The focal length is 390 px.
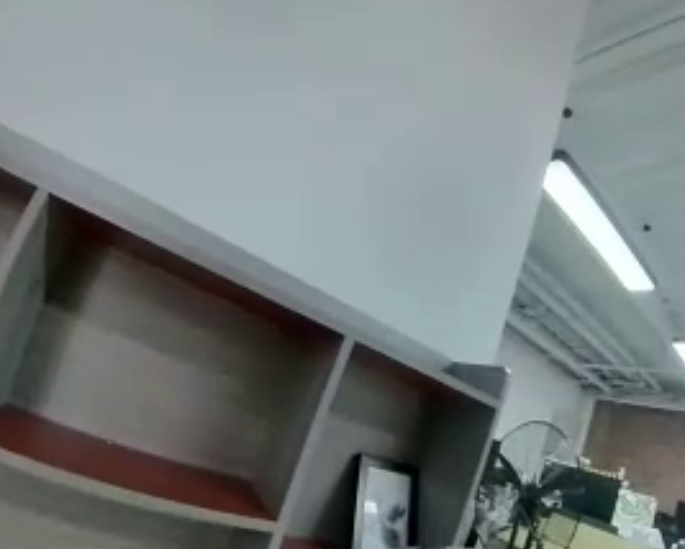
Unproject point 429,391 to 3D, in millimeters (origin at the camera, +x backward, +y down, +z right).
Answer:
(-548, 173, 128)

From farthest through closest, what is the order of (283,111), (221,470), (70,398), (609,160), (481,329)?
(609,160)
(481,329)
(283,111)
(221,470)
(70,398)

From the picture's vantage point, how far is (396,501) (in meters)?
0.499

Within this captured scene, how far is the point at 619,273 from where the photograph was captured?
1936mm

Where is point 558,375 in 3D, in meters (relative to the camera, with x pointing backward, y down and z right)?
(-4.375, 1.240, 2.771)

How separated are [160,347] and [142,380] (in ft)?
0.142

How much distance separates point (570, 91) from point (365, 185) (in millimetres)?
1688

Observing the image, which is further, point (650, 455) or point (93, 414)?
point (650, 455)

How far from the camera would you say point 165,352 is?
441 millimetres

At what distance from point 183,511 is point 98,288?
10.18 inches

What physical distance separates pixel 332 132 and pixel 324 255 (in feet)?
0.594

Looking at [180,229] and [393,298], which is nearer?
[180,229]

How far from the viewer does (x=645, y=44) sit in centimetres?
125.6

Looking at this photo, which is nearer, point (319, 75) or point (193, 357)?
point (193, 357)

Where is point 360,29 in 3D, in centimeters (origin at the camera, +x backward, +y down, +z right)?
(-61.3, -40.2, 1.7)

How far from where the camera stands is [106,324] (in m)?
0.418

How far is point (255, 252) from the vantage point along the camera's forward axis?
0.498m

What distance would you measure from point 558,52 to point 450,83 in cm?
47.9

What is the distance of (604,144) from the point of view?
5.923ft

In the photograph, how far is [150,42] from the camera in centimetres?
47.0

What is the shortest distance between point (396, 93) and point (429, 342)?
1.343 ft

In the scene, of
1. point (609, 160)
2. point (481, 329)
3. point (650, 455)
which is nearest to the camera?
point (481, 329)

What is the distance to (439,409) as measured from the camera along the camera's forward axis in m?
0.572
